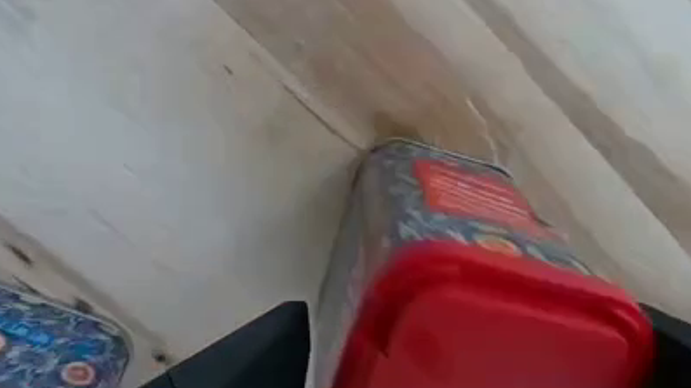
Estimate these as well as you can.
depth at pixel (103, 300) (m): 0.171
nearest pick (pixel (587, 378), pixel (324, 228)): pixel (587, 378)
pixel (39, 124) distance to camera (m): 0.156
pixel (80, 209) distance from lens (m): 0.163
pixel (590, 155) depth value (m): 0.157
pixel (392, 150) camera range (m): 0.151
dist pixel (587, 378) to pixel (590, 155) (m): 0.090
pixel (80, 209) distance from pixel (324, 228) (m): 0.067
